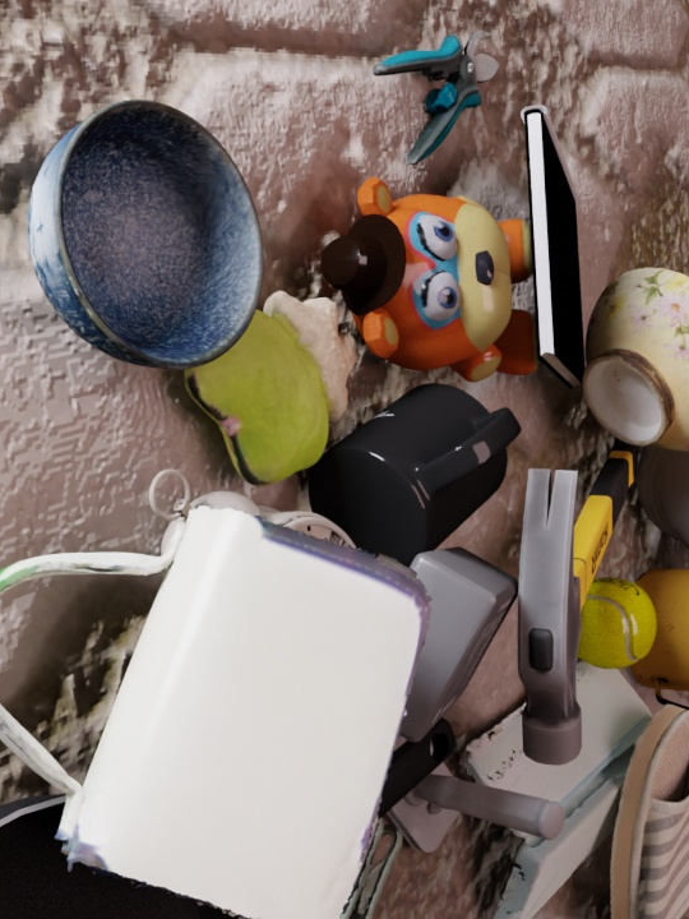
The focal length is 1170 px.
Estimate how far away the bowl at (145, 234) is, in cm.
51.8
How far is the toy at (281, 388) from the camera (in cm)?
60.6
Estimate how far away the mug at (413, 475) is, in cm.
64.0
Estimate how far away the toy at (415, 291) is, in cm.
68.4
